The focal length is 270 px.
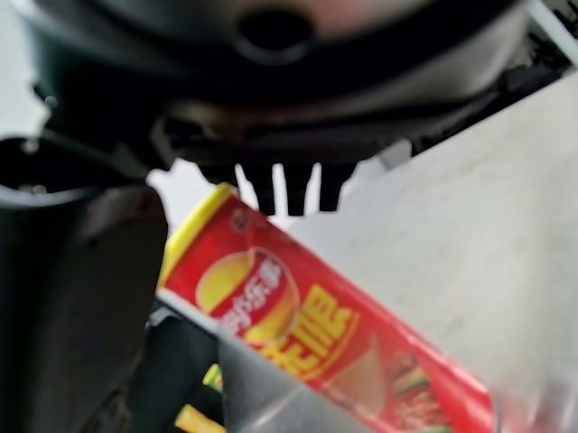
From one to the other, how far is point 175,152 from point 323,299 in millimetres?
100

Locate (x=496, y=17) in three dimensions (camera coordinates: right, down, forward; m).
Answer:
(0.036, -0.036, 0.046)

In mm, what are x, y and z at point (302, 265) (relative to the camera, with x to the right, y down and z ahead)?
(7, 20, 139)

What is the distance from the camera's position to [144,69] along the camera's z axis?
0.048m

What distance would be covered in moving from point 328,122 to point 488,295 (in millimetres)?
243

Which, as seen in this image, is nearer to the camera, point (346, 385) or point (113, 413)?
point (113, 413)

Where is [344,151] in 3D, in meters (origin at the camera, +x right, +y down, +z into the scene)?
(0.015, -0.020, 0.074)

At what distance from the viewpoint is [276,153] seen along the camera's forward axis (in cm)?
7.2

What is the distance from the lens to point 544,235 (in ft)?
0.737

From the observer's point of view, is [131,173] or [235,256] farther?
[235,256]

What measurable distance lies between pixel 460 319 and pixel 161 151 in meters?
0.258

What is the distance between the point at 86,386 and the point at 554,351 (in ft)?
0.786

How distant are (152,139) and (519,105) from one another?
1.637 ft

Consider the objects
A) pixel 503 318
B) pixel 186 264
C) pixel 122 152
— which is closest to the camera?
pixel 122 152

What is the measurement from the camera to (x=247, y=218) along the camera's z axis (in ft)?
0.431

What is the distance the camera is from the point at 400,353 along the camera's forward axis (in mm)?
142

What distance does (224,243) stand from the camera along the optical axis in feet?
0.436

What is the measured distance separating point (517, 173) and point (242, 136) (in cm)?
34.9

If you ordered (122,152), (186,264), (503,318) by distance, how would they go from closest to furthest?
(122,152) → (186,264) → (503,318)

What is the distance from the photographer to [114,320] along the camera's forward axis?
0.069 meters

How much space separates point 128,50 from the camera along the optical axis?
0.046 metres

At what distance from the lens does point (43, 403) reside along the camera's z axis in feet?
0.193

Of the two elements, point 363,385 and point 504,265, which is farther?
point 504,265
